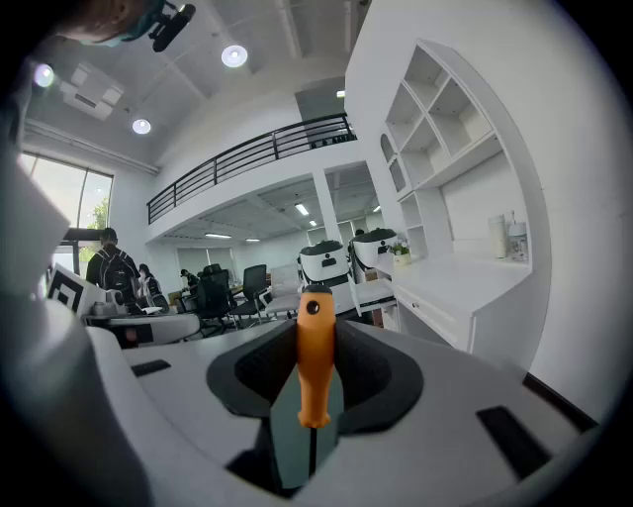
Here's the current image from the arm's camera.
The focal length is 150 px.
(1) distance camera the screwdriver located at (x=315, y=361)
(Unit: metres) Leave out the unit.
Solution: 0.1
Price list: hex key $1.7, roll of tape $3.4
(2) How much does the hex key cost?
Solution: The hex key costs $1.7.
(3) Is the spot at (x=442, y=298) less than 0.3 m out from the lens?
Solution: No
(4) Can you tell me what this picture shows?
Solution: A gripper holds an orange-handled tool in a bright, high-ceilinged white room with built-in shelves, office chairs, people in the background and a railed upper level.
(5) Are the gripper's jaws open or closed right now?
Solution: The gripper is closed around an object.
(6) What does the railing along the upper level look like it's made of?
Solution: Black-painted metal
